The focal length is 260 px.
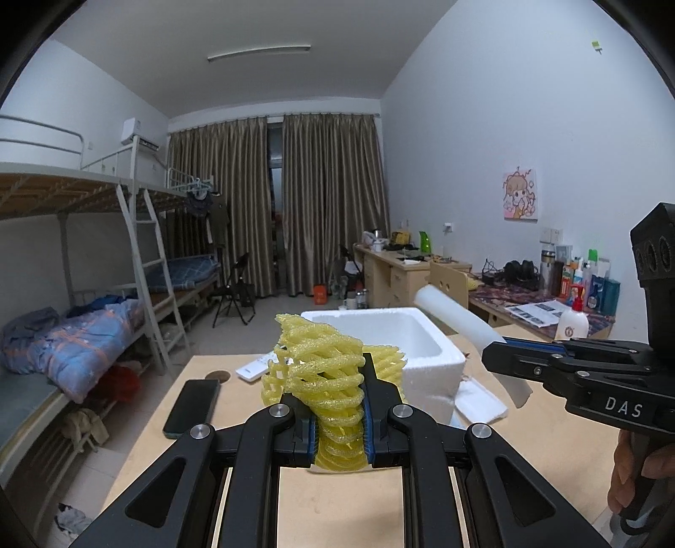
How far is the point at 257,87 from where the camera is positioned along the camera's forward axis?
2.630m

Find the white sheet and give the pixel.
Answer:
(456, 316)

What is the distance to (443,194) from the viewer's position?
82.62 inches

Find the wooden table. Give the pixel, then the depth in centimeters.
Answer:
(338, 498), 23.0 centimeters

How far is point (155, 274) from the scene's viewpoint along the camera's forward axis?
8.825 ft

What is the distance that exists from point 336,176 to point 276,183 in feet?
2.957

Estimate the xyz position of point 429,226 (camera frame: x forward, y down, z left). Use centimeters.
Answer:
(244.9, -66.6, -90.8)

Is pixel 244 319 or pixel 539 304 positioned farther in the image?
pixel 244 319

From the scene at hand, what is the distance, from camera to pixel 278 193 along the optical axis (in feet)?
11.741

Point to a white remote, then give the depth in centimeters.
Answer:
[253, 369], 48.6 centimeters

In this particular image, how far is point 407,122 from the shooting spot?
252.5 cm

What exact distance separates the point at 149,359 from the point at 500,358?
2337 millimetres

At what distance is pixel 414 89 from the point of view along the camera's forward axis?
7.104ft

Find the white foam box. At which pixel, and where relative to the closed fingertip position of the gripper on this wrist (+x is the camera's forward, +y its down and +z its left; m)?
(426, 358), offset (0.108, 0.030, -0.086)

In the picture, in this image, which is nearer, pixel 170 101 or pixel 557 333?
pixel 557 333

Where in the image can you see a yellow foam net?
[325, 371]

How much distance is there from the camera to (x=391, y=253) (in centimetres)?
247.6

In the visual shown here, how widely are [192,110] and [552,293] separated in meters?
4.756

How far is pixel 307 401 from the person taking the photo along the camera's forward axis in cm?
8.3

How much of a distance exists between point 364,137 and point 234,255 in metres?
2.593

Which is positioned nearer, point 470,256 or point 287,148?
point 470,256

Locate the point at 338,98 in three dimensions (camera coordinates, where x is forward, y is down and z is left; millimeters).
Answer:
(3164, -2977, 15)

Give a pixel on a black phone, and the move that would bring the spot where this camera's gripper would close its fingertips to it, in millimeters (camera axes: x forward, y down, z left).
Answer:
(192, 407), offset (232, 161, 251)
